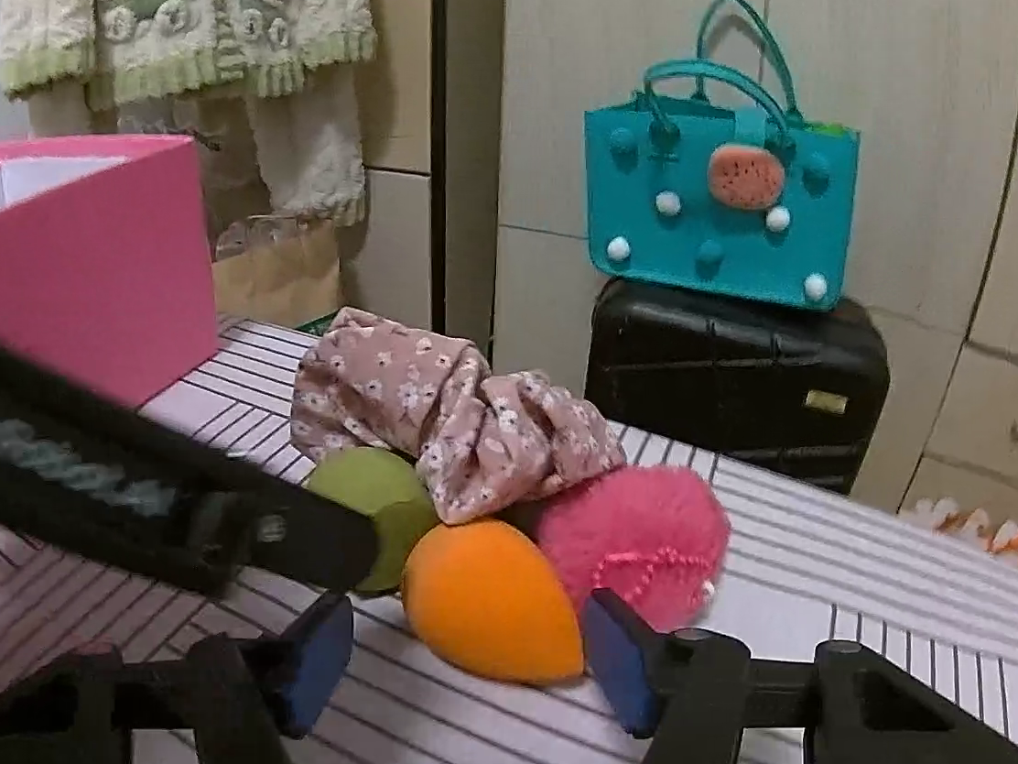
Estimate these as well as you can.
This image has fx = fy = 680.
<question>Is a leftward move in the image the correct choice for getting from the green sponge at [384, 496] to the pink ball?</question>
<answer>no</answer>
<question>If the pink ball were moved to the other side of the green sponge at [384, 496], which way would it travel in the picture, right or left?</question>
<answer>left</answer>
